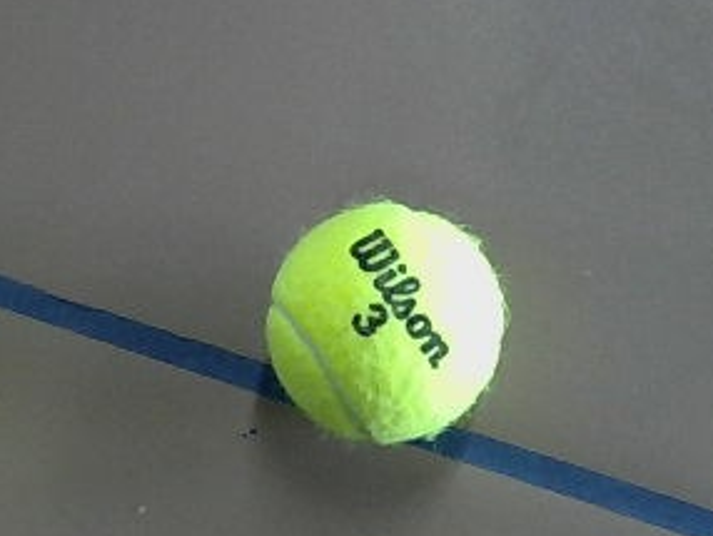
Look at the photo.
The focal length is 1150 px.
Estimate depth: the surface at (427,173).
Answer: Approximately 37.7 cm
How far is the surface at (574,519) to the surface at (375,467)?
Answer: Approximately 6.4 cm
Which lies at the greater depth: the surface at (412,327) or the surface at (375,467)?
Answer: The surface at (375,467)
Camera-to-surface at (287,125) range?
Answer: Approximately 38.4 cm
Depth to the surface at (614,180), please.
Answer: Approximately 37.1 cm
